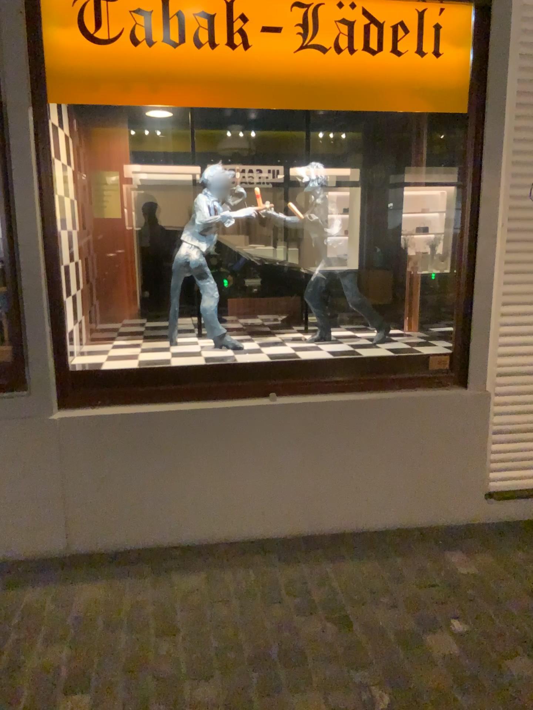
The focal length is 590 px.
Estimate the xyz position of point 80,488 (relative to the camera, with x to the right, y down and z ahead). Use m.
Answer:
(-0.79, 0.60, 2.53)

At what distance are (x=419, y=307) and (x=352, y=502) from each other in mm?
2443

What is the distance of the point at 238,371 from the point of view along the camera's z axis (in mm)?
2701

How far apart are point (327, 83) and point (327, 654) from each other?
221cm

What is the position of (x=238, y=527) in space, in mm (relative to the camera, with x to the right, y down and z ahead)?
(-121, 820, 2697)

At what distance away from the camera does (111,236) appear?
2.51m

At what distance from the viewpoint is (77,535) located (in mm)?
2561

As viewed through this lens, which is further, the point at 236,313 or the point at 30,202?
the point at 236,313

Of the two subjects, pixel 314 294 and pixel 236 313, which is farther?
pixel 236 313

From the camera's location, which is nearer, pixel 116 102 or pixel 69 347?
pixel 116 102

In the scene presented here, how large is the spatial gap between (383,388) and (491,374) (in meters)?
0.52

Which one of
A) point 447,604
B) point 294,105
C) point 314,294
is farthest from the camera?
point 314,294

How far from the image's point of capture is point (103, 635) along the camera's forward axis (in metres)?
2.07

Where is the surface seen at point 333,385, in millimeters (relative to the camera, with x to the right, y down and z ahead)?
(315, 178, 2746)

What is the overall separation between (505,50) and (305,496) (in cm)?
213

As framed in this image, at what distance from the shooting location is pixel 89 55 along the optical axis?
2307 millimetres

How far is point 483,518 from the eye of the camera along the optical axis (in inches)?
114

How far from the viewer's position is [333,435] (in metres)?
2.68

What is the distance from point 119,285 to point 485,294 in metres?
1.64

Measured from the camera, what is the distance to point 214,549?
8.57 feet

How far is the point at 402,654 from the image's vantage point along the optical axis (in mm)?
2014

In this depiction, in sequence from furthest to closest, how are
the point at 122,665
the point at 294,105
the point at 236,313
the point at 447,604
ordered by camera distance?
the point at 236,313 → the point at 294,105 → the point at 447,604 → the point at 122,665

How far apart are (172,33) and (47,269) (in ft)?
3.48
